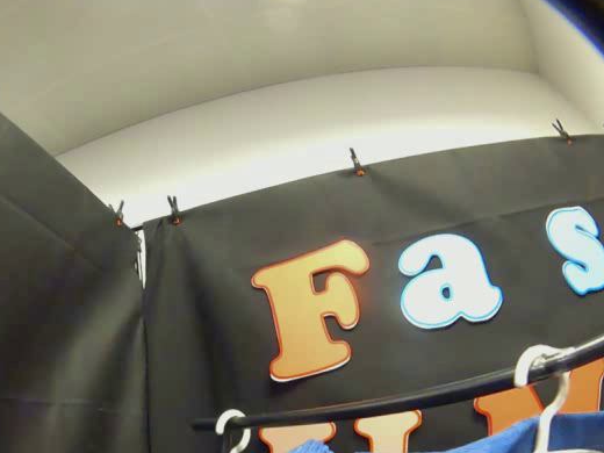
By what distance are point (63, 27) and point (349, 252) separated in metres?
1.723

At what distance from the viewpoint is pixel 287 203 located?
99.6cm

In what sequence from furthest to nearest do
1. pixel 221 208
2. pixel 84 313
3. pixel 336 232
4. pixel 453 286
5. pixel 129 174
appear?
1. pixel 129 174
2. pixel 221 208
3. pixel 336 232
4. pixel 453 286
5. pixel 84 313

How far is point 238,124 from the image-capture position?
1.979 m

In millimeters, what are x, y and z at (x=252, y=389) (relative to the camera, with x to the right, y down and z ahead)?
(-83, 376, 696)

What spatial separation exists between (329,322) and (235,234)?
14.48 inches

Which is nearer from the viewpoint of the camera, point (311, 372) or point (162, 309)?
point (311, 372)

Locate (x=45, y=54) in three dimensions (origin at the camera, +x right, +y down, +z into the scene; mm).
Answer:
(-1128, -1113, 1414)

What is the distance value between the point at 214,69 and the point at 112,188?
0.990 meters

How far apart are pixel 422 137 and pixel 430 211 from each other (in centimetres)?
98.4

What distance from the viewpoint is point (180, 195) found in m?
1.117

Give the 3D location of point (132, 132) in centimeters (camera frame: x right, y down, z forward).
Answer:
(-100.3, -71.9, 214.9)

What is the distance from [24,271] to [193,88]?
1808mm

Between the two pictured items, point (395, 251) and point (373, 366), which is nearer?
point (373, 366)

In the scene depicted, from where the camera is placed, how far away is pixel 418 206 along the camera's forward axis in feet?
3.009

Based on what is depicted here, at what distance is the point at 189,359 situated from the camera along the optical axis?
77.0 cm

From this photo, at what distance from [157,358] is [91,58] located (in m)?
1.749

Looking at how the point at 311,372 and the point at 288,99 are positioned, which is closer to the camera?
the point at 311,372

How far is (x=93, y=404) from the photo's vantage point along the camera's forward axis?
55.2cm

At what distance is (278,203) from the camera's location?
1.001 meters

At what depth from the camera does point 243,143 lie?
187.2cm

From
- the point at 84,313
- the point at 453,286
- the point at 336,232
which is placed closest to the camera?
the point at 84,313

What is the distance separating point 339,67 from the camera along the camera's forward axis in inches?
84.34
